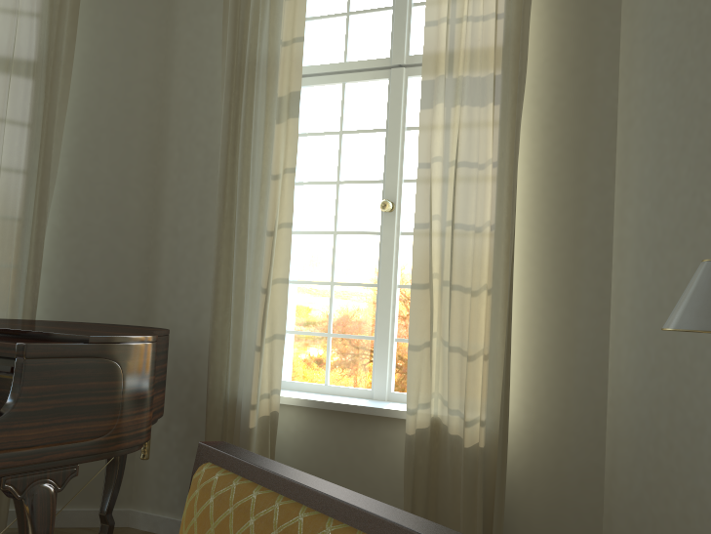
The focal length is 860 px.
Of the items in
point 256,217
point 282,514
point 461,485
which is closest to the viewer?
point 282,514

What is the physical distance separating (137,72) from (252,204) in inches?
48.7

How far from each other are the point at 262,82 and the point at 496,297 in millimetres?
1752

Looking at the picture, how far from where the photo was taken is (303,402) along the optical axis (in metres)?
4.52

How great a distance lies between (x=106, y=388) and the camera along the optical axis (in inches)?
124

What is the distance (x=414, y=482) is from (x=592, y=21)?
230cm

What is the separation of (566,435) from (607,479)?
251 millimetres

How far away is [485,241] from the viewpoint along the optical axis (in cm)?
401

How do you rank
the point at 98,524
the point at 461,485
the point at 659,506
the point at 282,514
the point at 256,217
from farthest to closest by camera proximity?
1. the point at 98,524
2. the point at 256,217
3. the point at 461,485
4. the point at 659,506
5. the point at 282,514

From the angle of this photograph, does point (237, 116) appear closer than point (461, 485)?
No

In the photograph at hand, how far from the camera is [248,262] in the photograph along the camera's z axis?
4.64m

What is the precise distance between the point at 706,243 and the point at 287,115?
2199mm

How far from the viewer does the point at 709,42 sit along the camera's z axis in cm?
337

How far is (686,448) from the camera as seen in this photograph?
335 centimetres

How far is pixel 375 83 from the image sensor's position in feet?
16.0

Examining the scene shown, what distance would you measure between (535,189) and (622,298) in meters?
0.65

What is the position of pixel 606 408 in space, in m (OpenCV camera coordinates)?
(1.10, 0.62, 3.86)

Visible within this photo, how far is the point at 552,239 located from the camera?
4.03 metres

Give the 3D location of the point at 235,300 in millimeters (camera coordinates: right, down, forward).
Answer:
(-646, 178, 4643)

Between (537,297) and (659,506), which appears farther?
(537,297)

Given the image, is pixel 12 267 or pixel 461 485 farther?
pixel 12 267

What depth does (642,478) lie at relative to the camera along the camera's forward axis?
359 centimetres

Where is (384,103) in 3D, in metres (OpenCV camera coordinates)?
(0.16, -0.91, 4.85)
